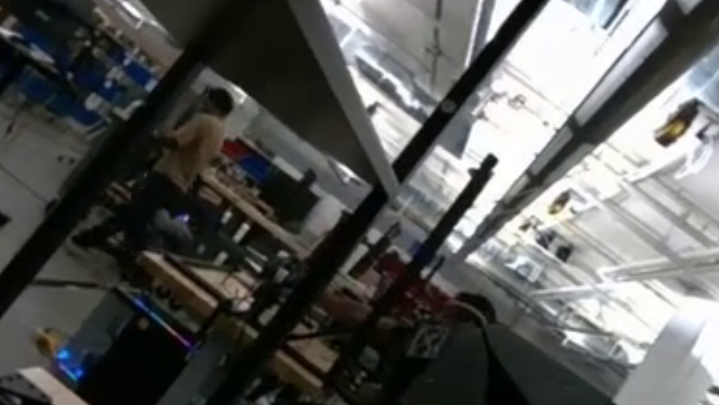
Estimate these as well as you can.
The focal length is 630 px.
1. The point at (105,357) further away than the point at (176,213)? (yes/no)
no
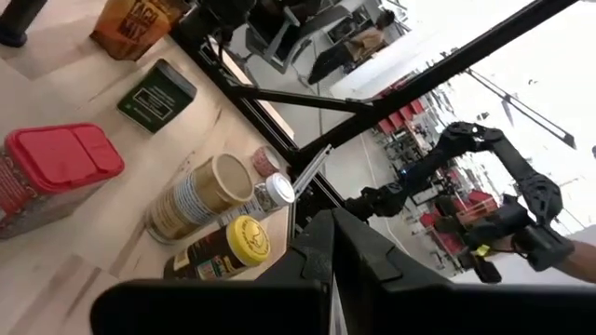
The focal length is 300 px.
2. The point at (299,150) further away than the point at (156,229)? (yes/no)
yes
